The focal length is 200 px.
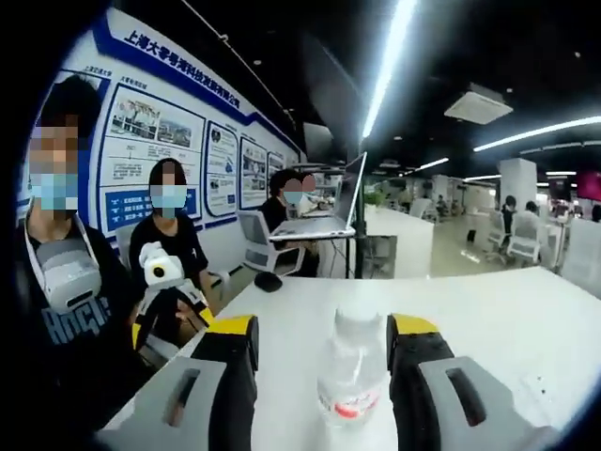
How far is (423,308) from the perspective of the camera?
0.394 meters

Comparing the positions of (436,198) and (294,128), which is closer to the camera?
(294,128)

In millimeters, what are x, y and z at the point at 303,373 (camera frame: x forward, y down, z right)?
(238, 214, -25)

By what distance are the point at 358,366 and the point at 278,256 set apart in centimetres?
151.2

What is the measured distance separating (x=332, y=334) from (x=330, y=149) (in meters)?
1.423

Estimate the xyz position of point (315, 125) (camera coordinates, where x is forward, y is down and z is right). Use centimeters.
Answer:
(144.6, -83.0, -4.6)

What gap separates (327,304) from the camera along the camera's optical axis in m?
0.446

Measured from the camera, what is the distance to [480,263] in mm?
2374

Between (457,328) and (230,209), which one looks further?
(230,209)

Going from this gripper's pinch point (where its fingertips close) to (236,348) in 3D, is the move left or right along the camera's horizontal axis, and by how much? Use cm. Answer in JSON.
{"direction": "left", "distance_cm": 4.8}

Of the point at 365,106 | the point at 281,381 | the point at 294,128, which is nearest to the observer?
the point at 281,381

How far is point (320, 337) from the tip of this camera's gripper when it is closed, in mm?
246

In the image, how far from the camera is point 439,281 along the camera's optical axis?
519 mm

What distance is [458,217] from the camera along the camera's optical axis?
167.58 inches

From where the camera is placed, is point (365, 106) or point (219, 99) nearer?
point (365, 106)

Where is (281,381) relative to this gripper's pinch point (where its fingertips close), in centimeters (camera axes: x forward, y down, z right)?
(9.2, 16.2, -6.8)

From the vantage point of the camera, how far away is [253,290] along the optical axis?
0.510m

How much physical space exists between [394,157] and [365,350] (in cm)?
519.6

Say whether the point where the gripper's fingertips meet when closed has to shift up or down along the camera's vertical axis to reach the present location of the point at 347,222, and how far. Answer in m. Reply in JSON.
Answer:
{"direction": "up", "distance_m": 0.075}

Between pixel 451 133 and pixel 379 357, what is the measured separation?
15.849ft

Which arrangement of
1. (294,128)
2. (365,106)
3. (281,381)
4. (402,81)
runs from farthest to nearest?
(294,128) > (402,81) > (365,106) > (281,381)

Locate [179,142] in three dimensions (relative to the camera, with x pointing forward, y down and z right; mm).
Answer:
(1340, -784, -1277)

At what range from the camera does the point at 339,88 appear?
0.490 m

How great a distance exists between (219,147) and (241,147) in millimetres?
544

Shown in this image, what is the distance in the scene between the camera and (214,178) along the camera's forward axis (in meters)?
1.971

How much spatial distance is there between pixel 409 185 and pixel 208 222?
15.415 feet

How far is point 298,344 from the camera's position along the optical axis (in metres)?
0.307
